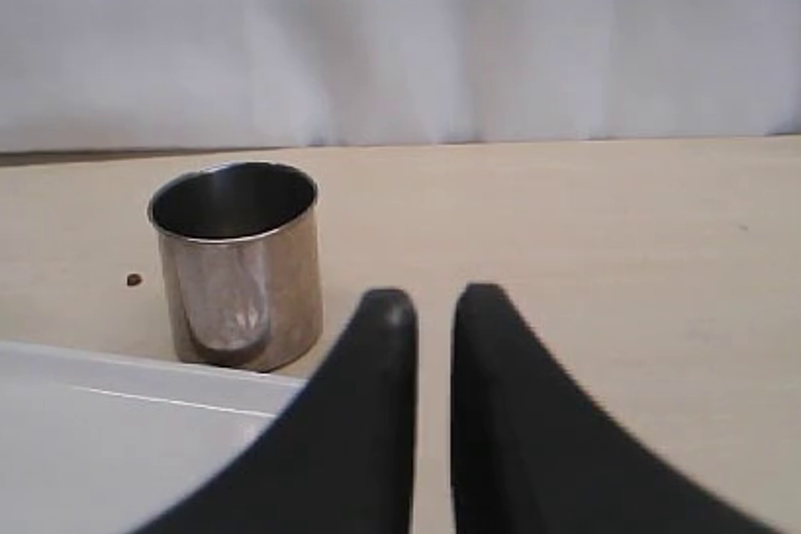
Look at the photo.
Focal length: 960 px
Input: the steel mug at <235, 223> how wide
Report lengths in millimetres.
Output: 74 mm
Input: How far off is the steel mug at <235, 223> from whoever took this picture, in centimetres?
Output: 52.2 cm
